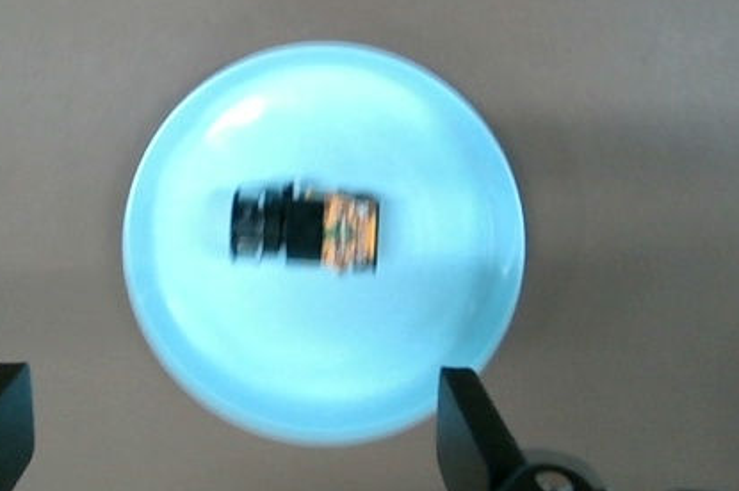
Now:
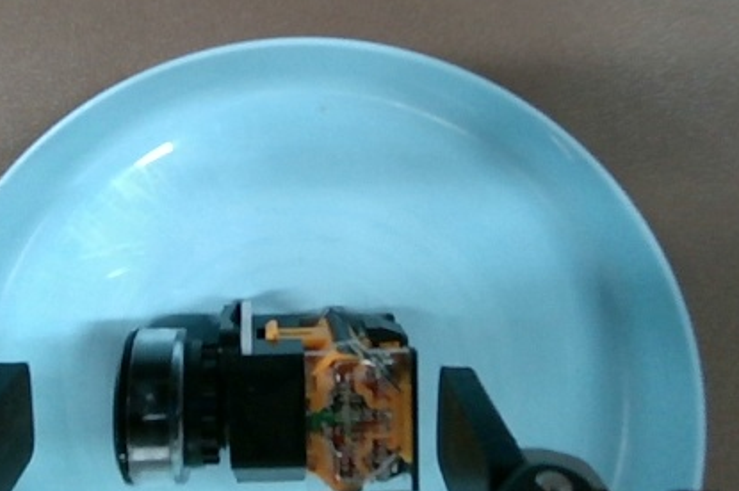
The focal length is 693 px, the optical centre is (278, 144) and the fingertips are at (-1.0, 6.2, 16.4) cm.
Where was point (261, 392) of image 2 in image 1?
[301, 219]
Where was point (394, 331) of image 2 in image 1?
[370, 196]
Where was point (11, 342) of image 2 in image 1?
[172, 201]
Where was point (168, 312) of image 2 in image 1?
[256, 179]
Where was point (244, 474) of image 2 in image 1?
[292, 260]
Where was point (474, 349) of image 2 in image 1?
[414, 216]
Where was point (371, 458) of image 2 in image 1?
[353, 254]
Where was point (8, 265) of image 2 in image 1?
[168, 160]
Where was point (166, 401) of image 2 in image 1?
[255, 221]
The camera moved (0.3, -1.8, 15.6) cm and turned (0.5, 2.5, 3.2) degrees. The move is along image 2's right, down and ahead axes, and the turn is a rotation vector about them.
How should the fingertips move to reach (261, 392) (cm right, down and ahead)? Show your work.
In image 1: (301, 219)
Lens distortion: small
With the camera's turn undone = (301, 219) rotated by (-0.5, -2.5, -3.2) degrees = (275, 225)
Parallax in y = 225 − 392 = -167 px
Pixels from centre = 225 − 144 = 81 px
Depth = (focal length × move down − pixels from centre × move ahead) / parallax = (693 × (-1.8) − 81 × 15.6) / (-167) = (-1247.4 − 1263.6) / (-167) = -2511 / (-167) = 15.0 cm
Right of the camera = (x − centre x) × depth / focal length = (261 − 278) × 15.0 / 693 = -0.4 cm
Down from the camera = (y − centre y) × depth / focal length = (392 − 144) × 15.0 / 693 = 5.4 cm
From the fingertips = (right, down, depth) − fingertips = (-0.4, 5.4, 15.0) − (-1.0, 6.2, 16.4) = (0.6, -0.8, -1.4) cm
Between the fingers? yes
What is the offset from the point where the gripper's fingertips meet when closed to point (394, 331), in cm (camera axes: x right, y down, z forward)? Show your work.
In image 1: (370, 196)
Lens distortion: small
With the camera's turn undone = (370, 196) rotated by (-0.5, -2.5, -3.2) degrees = (342, 197)
Parallax in y = 197 − 331 = -134 px
Pixels from centre = 197 − 144 = 53 px
Depth = (focal length × move down − pixels from centre × move ahead) / parallax = (693 × (-1.8) − 53 × 15.6) / (-134) = (-1247.4 − 826.8) / (-134) = -2074.2 / (-134) = 15.5 cm
Right of the camera = (x − centre x) × depth / focal length = (394 − 278) × 15.5 / 693 = 2.6 cm
Down from the camera = (y − centre y) × depth / focal length = (331 − 144) × 15.5 / 693 = 4.2 cm
From the fingertips = (right, down, depth) − fingertips = (2.6, 4.2, 15.5) − (-1.0, 6.2, 16.4) = (3.6, -2.0, -0.9) cm
Between the fingers? no
